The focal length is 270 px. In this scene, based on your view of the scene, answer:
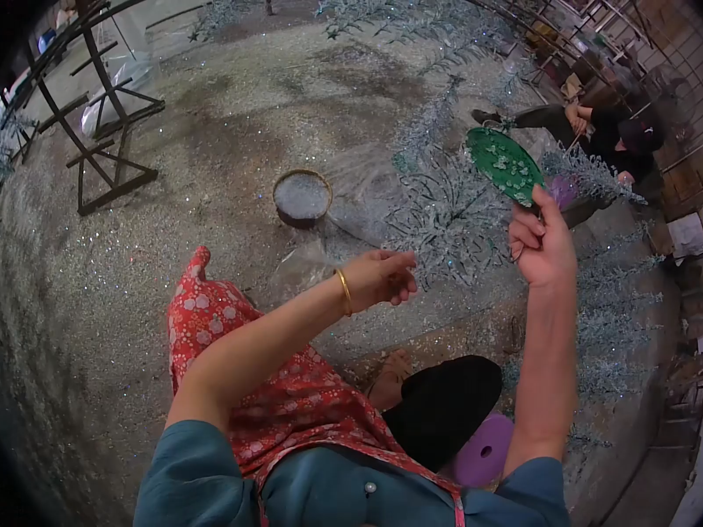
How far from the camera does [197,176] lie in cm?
82.2

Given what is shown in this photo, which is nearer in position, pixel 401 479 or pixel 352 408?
pixel 401 479

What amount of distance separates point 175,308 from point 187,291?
3.1cm

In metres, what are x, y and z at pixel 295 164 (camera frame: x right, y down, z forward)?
(-0.203, -0.351, 0.906)

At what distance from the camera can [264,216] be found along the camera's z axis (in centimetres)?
83.4

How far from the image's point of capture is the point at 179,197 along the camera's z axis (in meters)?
0.786

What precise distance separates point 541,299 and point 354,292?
0.208 meters

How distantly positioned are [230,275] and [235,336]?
0.562 meters

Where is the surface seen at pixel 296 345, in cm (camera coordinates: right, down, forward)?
(-6.8, 9.9, 31.1)

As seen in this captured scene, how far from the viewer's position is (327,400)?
1.220ft

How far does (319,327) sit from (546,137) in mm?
1879

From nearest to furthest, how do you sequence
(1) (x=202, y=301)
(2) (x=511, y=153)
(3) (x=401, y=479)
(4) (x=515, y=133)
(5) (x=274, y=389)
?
(3) (x=401, y=479) → (2) (x=511, y=153) → (1) (x=202, y=301) → (5) (x=274, y=389) → (4) (x=515, y=133)

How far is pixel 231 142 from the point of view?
0.872 m

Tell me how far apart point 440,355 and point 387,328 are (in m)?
0.204

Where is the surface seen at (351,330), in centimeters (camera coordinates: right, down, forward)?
(0.0, 20.3, 79.8)

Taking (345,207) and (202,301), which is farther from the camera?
(345,207)

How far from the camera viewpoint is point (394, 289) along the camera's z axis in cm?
37.7

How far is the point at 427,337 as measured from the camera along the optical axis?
83.1 centimetres

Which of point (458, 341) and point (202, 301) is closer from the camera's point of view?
point (202, 301)

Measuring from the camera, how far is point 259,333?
27.8cm

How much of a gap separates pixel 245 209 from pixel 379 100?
2.617 ft

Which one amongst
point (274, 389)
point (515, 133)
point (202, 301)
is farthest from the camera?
point (515, 133)

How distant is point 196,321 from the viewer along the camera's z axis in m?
0.301
